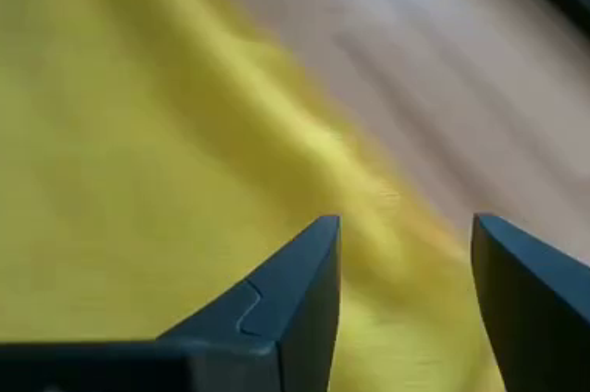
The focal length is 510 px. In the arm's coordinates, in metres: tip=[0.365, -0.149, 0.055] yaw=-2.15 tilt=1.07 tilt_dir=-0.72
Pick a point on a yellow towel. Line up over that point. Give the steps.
Yellow towel: at (42, 134)
Where the gripper would land: (341, 338)
Offset right in the image ≈ -0.108 m
Offset up in the image ≈ 0.058 m
Image right, in the arm's axes = (cos(yaw), sin(yaw)) = (cos(-2.15), sin(-2.15)) = (-0.547, -0.837)
Image up, in the arm's axes = (-sin(yaw), cos(yaw)) = (0.837, -0.547)
Move = offset right · image right + offset up · image up = -0.108 · (-0.547, -0.837) + 0.058 · (0.837, -0.547) = (0.108, 0.059) m
Target = tip + move = (0.365, -0.149) + (0.108, 0.059) = (0.473, -0.090) m
Length of the move = √(0.108² + 0.059²) = 0.123 m
Lined up to begin with (within 0.02 m)? 0.123 ≥ 0.02, so no
